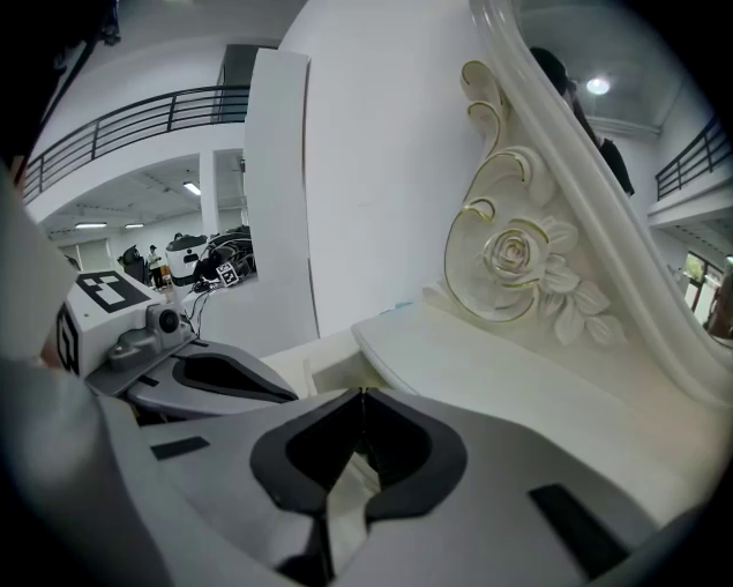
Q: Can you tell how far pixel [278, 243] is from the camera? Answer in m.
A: Somewhere near 0.717m.
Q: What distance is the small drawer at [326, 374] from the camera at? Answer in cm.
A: Its depth is about 16.8cm.
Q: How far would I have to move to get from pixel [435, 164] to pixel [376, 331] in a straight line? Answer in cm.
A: It comes to 26.4cm.
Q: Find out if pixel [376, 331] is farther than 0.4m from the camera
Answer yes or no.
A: no
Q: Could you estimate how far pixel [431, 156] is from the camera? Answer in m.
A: Estimated at 0.230m.
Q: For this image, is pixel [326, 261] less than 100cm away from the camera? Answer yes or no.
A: yes
